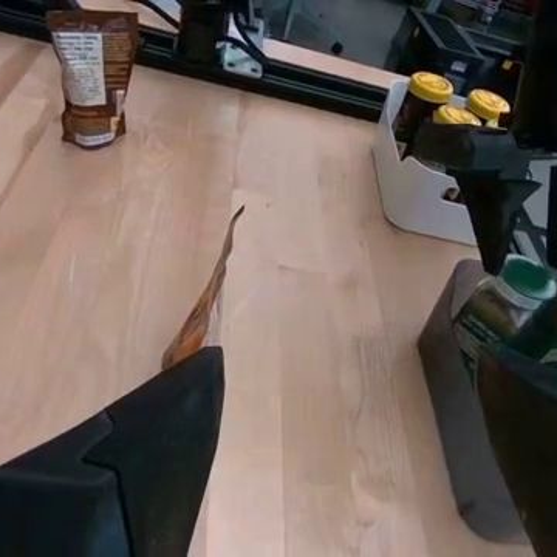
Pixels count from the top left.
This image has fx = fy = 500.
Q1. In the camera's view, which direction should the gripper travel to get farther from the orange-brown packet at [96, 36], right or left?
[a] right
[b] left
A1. a

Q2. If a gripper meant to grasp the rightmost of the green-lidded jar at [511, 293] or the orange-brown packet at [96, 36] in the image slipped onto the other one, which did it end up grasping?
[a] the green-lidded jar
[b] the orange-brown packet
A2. b

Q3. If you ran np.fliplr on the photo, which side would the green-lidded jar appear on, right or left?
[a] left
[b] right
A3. a

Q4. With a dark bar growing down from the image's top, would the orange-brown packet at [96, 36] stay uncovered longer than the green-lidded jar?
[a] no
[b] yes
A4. a

